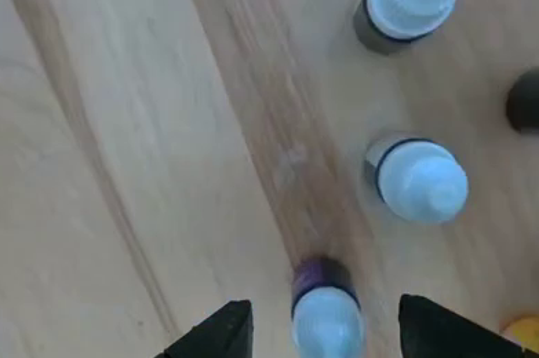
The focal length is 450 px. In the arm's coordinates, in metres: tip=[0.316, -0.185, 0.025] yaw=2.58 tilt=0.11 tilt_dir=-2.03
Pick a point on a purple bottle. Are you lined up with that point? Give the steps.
Purple bottle: pixel (323, 321)
Where the gripper would land: (323, 308)
Offset right in the picture ≈ 0.000 m
Offset up in the picture ≈ 0.000 m
Picture right, in the arm's axes = (cos(yaw), sin(yaw)) = (cos(2.58), sin(2.58)) = (-0.846, 0.533)
Picture up, in the arm's axes = (-sin(yaw), cos(yaw)) = (-0.533, -0.846)
Move = offset right × picture right + offset up × picture up = 0.000 × (-0.846, 0.533) + 0.000 × (-0.533, -0.846) = (0.000, 0.000) m
Goal = tip + move = (0.316, -0.185) + (0.000, 0.000) = (0.316, -0.185) m
Length of the move = √(0.000² + 0.000²) = 0.000 m
Lined up (within 0.02 m)? 0.000 < 0.02, so yes
